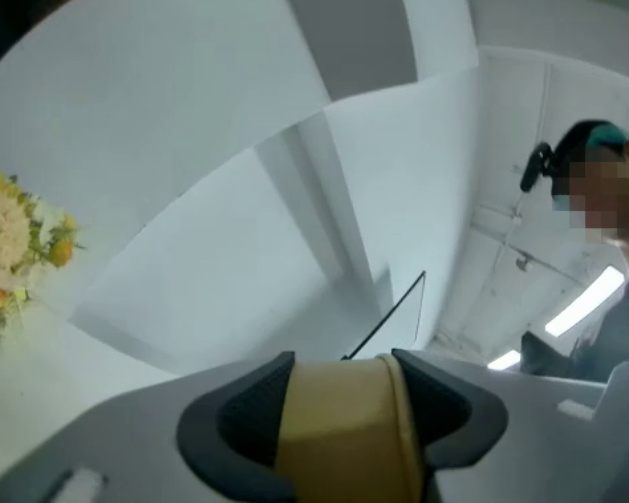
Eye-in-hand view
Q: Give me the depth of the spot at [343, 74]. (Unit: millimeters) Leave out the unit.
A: 341
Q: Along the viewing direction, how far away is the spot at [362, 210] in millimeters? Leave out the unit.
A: 653
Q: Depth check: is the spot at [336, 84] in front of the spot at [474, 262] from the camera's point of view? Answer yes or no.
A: yes
